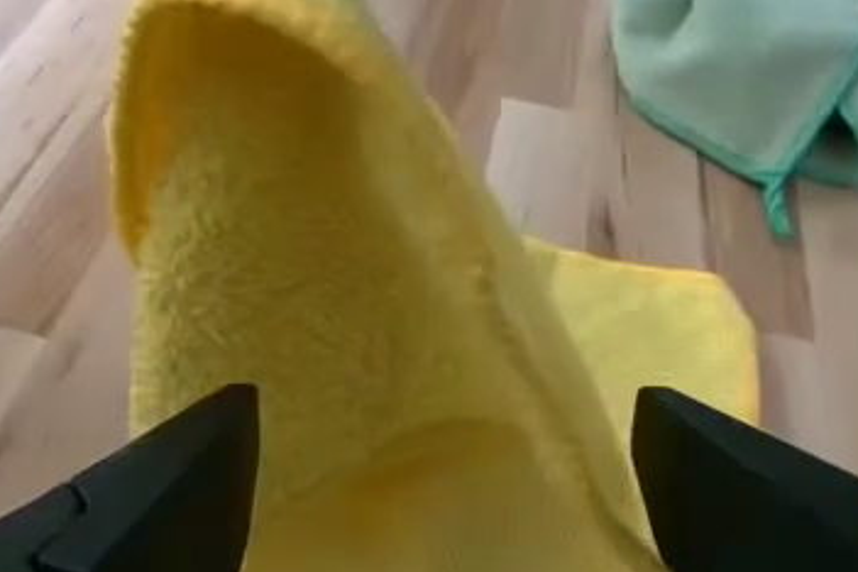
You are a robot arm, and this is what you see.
1. I need to line up with the towel at (820, 11). How far sideways?
right: 172 mm
2. how far in front of the tool tip is the towel at (820, 11), along the approach
259 mm
